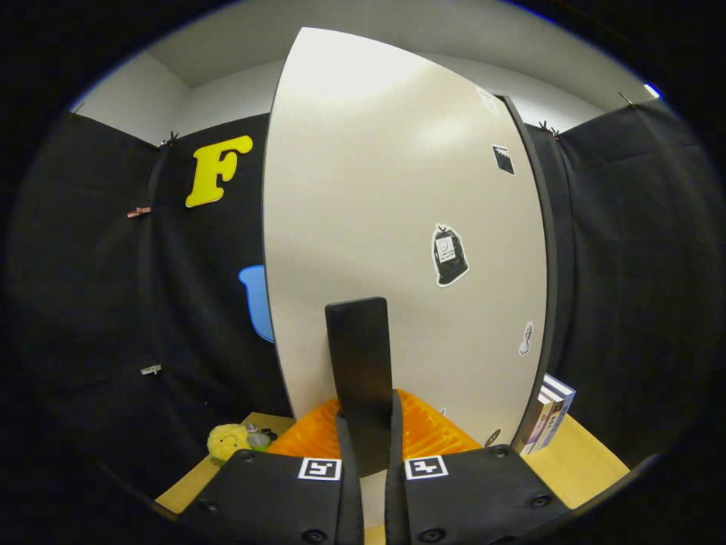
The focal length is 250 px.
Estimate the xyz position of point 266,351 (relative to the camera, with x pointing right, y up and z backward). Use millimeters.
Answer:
(-299, -272, -701)

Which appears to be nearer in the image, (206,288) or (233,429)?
(233,429)

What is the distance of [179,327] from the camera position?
2.252 feet

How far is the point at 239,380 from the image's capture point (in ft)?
2.278

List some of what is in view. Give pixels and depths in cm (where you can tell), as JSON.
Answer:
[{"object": "small yellow plush toy", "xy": [228, 441], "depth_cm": 42.0}, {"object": "white shoe cabinet door", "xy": [377, 198]}, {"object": "flat black handle", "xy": [356, 345]}]

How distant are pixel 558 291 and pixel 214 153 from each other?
4.607ft

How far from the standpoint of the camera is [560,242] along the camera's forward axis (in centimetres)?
73.0

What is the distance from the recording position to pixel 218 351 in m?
0.690

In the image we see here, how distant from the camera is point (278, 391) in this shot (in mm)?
701

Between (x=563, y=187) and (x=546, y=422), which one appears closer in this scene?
(x=546, y=422)

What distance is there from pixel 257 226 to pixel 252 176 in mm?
208

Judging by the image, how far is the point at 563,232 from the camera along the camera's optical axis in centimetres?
72.8

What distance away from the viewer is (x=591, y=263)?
0.656 m

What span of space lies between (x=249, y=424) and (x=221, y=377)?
348 mm

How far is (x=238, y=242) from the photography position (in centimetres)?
71.6

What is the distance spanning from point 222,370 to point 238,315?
0.237 meters

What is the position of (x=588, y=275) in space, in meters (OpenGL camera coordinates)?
(0.836, 0.002, -0.669)

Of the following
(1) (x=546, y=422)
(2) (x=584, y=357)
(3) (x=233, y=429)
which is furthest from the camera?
(2) (x=584, y=357)
